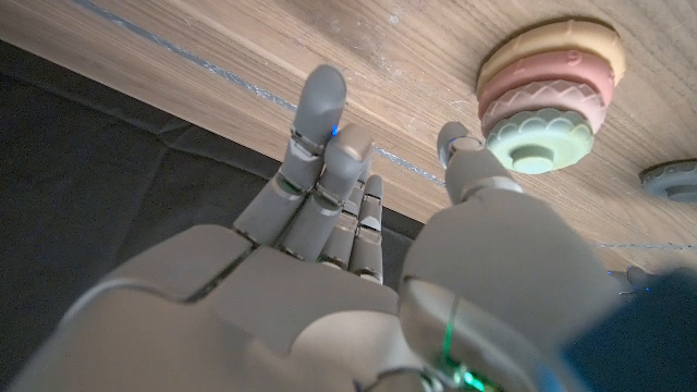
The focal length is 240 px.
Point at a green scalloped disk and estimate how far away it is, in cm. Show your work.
Location: (538, 141)
Endpoints: (532, 111), (547, 171)
Span in the image = √((547 - 532)² + (171 - 111)²) = 62 px
Real span ≈ 4.5 cm
Depth = focal length × real span / span in the image = 240 × 4.5 / 62 = 17.4 cm
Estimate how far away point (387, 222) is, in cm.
67.8
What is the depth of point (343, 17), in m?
0.205
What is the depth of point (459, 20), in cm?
18.0
